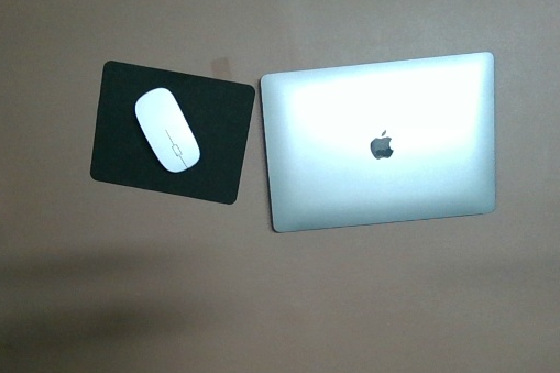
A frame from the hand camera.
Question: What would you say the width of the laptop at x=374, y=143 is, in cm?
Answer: 20.8 cm

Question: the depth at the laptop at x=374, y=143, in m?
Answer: 0.568 m

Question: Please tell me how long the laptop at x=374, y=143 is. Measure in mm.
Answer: 302 mm

